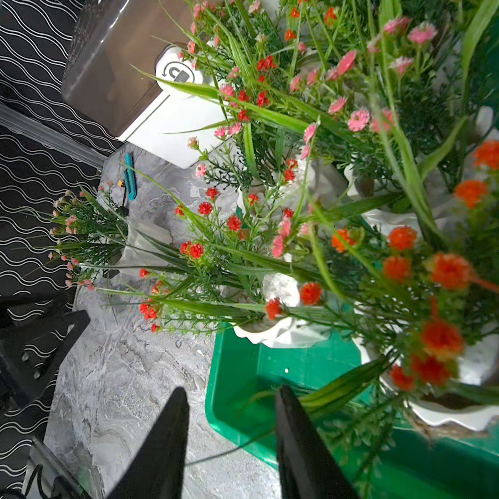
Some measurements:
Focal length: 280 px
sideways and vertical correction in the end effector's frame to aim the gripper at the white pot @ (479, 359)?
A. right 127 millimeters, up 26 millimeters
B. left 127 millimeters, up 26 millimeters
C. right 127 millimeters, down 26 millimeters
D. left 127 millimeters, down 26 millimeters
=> C.
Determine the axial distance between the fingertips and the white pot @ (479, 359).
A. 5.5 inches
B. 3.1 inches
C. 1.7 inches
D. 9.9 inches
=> C.
